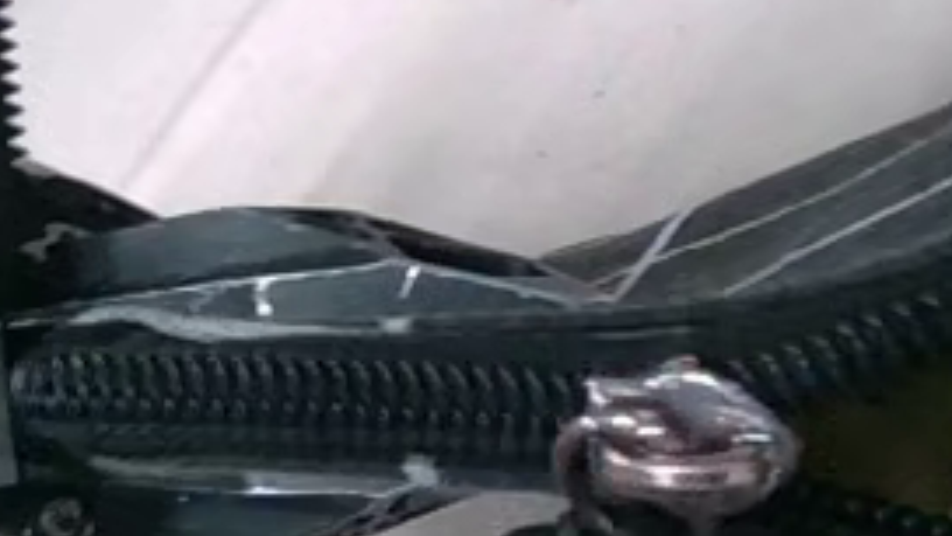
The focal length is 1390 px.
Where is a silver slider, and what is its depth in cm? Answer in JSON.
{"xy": [673, 436], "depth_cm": 7.7}
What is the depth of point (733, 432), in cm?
7.6
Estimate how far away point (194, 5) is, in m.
0.421
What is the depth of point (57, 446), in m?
0.143
